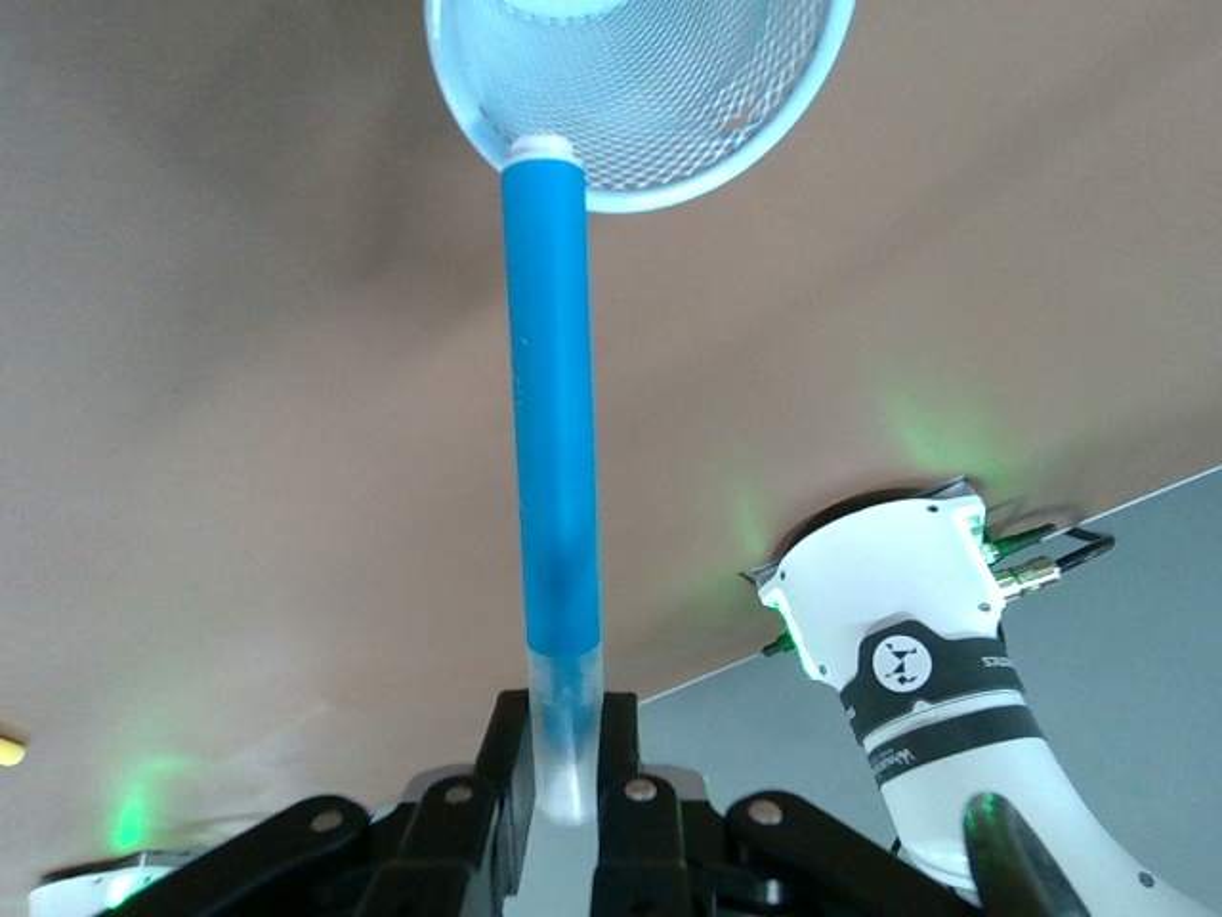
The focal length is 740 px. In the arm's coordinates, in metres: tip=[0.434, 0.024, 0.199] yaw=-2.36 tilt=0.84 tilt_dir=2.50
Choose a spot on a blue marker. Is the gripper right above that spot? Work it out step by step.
Blue marker: at (545, 176)
Going straight down, the gripper lands at: (490, 195)
Error right in the image ≈ 0.011 m
Error up in the image ≈ 0.095 m
Image right, in the arm's axes = (cos(yaw), sin(yaw)) = (cos(-2.36), sin(-2.36)) = (-0.710, -0.704)
Image up, in the arm's axes = (-sin(yaw), cos(yaw)) = (0.704, -0.710)
Move = error right × image right + error up × image up = 0.011 × (-0.710, -0.704) + 0.095 × (0.704, -0.710) = (0.059, -0.075) m
New position = tip + move = (0.434, 0.024) + (0.059, -0.075) = (0.493, -0.051) m
Length of the move = √(0.059² + (-0.075)²) = 0.095 m
Lined up (within 0.02 m)? 0.095 ≥ 0.02, so no
